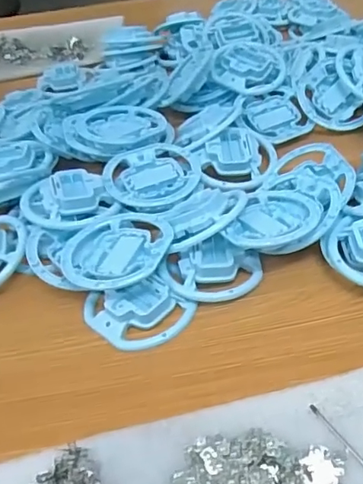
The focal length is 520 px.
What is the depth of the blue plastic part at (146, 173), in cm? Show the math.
Edge pixels: (106, 190), (199, 166)
Actual size ≈ 10.9 cm
Apparent size = sqrt((199 - 106)^2 + (190 - 166)^2) = 96 px
Depth = focal length * actual size / apparent size = 520 * 10.9 / 96 = 59.0 cm
